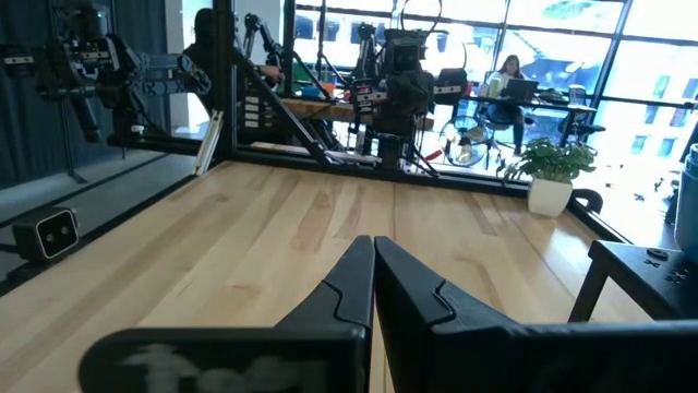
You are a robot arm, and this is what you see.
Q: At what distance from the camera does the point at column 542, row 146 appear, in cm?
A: 63.0 centimetres
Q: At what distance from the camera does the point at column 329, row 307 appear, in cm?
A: 6.4 centimetres
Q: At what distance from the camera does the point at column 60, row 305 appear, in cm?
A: 32.8 centimetres
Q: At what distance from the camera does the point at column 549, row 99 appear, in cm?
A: 380.5 centimetres
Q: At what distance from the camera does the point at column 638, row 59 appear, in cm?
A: 388.4 centimetres
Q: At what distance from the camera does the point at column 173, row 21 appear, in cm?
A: 336.9 centimetres
